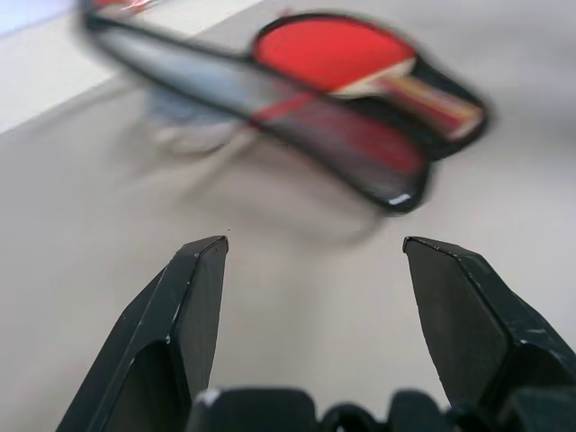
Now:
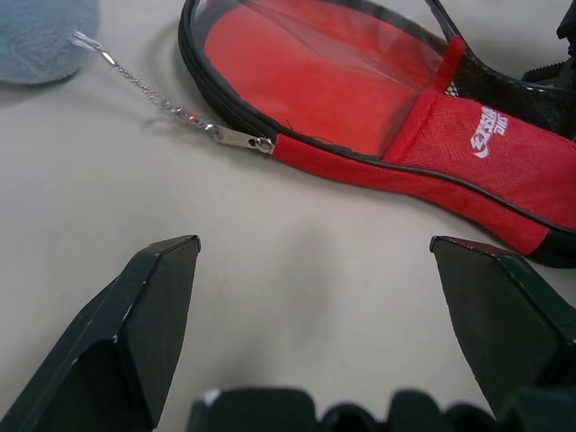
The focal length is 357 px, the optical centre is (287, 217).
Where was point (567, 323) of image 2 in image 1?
on the gripper
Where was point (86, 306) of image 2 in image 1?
on the gripper
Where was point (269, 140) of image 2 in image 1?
moved
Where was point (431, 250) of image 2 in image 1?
on the gripper
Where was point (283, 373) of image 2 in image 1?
out of view
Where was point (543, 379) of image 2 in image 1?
on the gripper
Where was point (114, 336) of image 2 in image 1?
on the gripper
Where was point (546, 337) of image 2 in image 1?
on the gripper
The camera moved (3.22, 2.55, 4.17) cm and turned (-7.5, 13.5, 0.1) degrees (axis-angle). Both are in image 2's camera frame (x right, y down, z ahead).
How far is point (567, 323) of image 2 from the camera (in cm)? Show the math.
Same point in image 1: it moves with the camera, so can't triangulate
Depth ≈ 6.0 cm
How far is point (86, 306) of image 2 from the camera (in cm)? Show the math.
Same point in image 1: it moves with the camera, so can't triangulate
Depth ≈ 6.4 cm
